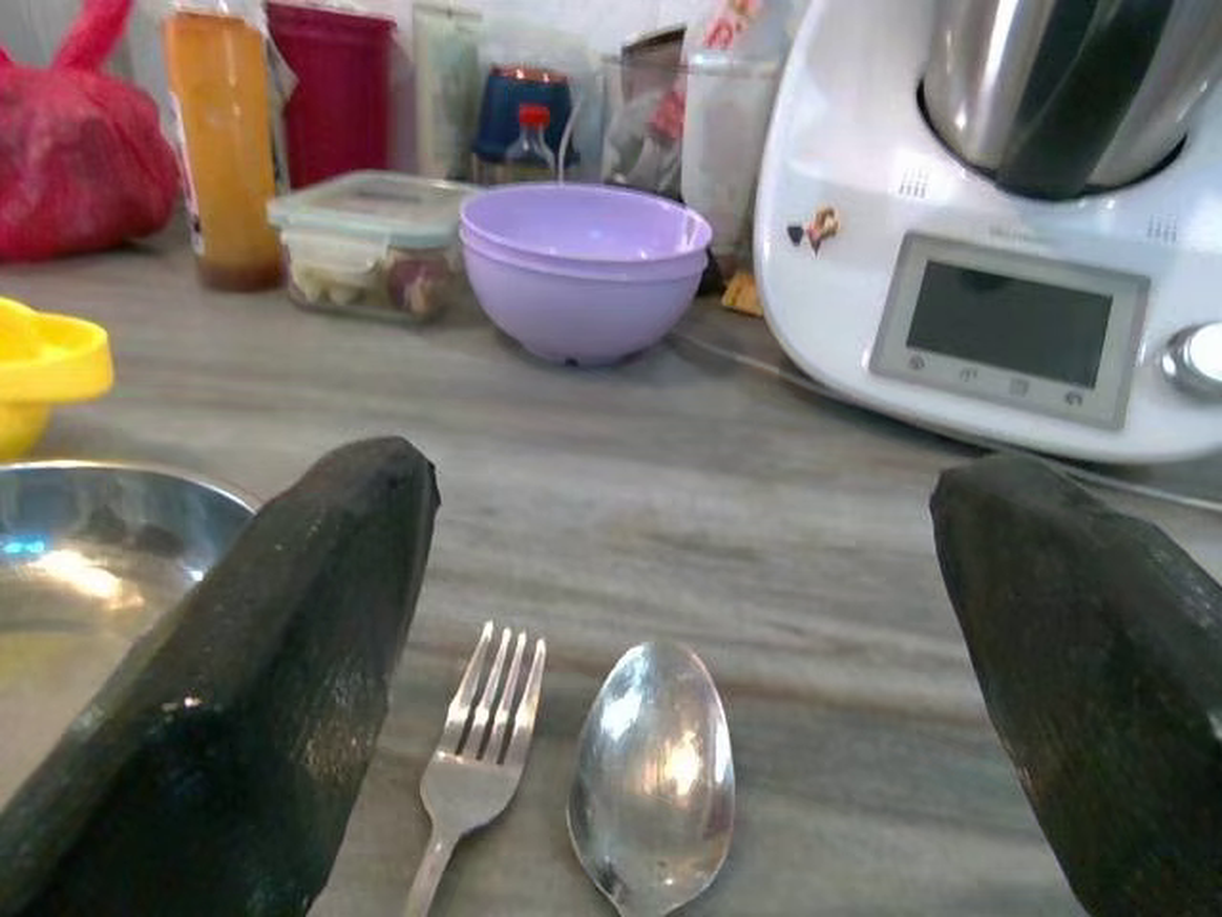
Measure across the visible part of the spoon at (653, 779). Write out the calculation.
Actual span ≈ 3.9 cm
Edge pixels: (573, 779), (734, 779)
Apparent span = 734 - 573 = 161 px
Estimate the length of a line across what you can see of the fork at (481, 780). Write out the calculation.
Actual span ≈ 2.3 cm
Edge pixels: (430, 761), (512, 792)
Apparent span = √((512 - 430)² + (792 - 761)²) = 88 px
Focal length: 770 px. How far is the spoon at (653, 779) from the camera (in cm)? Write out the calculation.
Depth = focal length × actual span / apparent span = 770 × 3.9 / 161 = 18.7 cm
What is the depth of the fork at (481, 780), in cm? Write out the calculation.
Depth = focal length × actual span / apparent span = 770 × 2.3 / 88 = 20.1 cm
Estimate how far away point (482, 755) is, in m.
0.197
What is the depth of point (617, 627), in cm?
25.0
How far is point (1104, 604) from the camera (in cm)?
6.8
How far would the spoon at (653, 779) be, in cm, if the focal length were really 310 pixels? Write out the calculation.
Depth = focal length × actual span / apparent span = 310 × 3.9 / 161 = 7.5 cm
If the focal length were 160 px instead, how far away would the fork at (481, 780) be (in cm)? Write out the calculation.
Depth = focal length × actual span / apparent span = 160 × 2.3 / 88 = 4.2 cm
